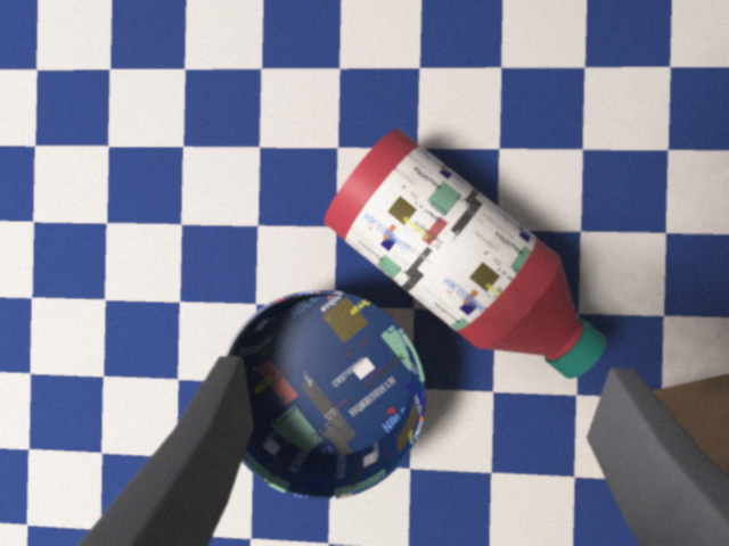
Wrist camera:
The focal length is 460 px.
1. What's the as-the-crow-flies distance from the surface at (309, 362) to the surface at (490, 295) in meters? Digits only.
0.124
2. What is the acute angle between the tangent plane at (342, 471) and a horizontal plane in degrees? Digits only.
84
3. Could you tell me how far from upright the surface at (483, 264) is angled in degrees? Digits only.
89
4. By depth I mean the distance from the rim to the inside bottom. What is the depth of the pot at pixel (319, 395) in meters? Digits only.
0.045
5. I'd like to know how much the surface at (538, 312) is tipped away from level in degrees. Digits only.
33
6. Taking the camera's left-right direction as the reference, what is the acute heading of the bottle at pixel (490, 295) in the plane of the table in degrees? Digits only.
39
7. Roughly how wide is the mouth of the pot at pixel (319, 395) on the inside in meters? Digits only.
0.107
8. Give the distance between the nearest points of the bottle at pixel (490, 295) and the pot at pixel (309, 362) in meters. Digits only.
0.016
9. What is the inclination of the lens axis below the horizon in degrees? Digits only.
86
